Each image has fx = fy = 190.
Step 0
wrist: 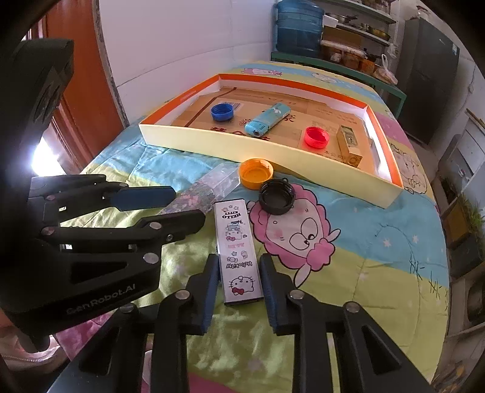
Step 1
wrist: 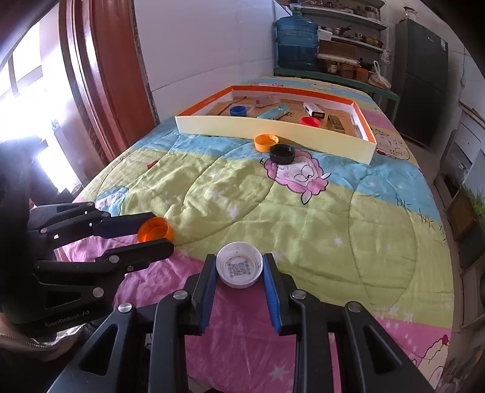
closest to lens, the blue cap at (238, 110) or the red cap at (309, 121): The red cap.
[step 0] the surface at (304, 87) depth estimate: 10.7 inches.
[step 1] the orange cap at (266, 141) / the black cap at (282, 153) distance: 1.4 inches.
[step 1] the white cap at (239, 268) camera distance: 4.5 inches.
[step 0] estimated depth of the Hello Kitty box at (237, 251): 4.8 inches.
